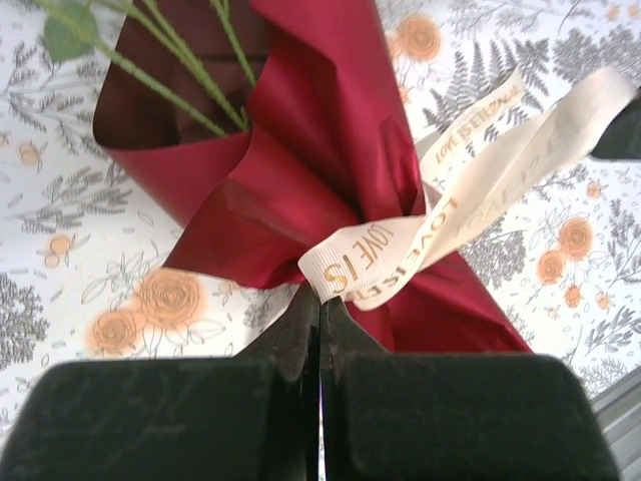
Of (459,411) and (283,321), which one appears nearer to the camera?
(459,411)

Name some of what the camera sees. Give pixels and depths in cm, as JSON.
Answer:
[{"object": "ribbon", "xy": [471, 190], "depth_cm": 16.1}]

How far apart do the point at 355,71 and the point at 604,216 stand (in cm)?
31.5

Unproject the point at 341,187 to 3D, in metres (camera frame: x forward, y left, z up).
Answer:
(0.258, -0.016, 0.035)

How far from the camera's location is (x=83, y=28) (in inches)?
10.33

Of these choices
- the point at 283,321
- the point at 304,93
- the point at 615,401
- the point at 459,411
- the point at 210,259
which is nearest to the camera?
the point at 459,411

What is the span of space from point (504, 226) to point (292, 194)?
0.774 ft

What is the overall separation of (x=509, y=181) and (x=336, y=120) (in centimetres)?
11.6

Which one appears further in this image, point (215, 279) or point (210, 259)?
point (215, 279)

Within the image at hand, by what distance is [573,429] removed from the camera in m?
0.03

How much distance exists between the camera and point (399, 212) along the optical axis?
9.82 inches

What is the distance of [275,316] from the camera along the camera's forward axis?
0.965 ft

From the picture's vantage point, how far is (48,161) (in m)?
0.26

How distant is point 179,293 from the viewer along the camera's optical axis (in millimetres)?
277

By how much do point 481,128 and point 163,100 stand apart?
0.26m

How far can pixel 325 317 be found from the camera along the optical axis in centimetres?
10.7

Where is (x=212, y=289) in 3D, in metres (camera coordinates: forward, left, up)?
(0.283, 0.075, -0.034)

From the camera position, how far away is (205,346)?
28.0 centimetres
